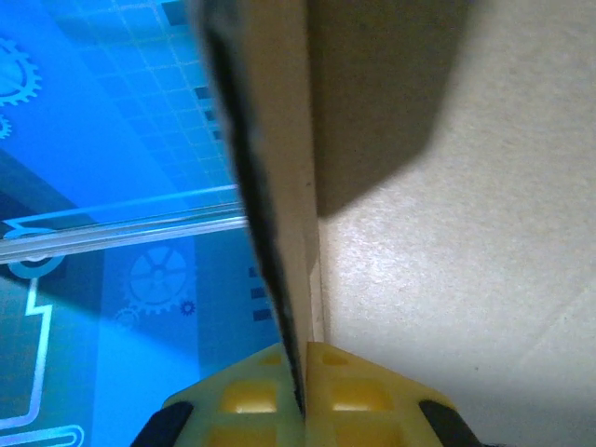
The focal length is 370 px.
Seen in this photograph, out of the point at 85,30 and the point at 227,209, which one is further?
the point at 227,209

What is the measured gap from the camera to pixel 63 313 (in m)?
0.707

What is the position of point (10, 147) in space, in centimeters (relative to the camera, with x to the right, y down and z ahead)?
(-41.5, -11.4, 51.8)

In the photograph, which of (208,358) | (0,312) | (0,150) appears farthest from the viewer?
(0,312)

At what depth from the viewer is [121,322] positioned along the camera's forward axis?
27.32 inches

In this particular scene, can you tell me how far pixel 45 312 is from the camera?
2.330 ft

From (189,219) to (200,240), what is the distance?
0.162 feet

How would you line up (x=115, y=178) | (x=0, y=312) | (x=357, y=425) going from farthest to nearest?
(x=0, y=312)
(x=115, y=178)
(x=357, y=425)

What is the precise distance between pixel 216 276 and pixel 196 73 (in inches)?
15.70

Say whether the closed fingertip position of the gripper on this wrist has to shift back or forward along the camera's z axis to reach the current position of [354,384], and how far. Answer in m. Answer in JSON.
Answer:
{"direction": "back", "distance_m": 0.021}

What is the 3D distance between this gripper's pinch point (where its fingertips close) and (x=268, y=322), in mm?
606

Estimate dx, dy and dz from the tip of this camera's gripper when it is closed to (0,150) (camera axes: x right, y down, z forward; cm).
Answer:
(-43.4, -14.6, 42.9)

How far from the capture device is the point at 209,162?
61.3cm

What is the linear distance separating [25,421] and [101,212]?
38.8 cm

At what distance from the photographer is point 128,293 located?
2.350 feet

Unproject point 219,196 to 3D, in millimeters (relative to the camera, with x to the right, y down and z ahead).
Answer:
(-156, -59, 713)

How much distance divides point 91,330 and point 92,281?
9.7 cm

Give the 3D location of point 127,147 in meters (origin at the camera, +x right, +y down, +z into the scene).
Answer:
(-0.261, -0.121, 0.549)

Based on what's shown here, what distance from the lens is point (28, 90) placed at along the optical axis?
43.6 cm

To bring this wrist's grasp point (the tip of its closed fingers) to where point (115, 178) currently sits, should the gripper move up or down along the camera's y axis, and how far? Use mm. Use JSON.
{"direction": "up", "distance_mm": 118}

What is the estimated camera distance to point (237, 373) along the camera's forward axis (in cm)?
7.3

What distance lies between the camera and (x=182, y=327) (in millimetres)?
685

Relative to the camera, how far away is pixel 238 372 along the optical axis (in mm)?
74

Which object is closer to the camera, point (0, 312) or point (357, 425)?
point (357, 425)

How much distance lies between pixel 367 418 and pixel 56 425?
0.780 metres

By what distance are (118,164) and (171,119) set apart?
0.143m

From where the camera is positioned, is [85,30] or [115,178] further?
[115,178]
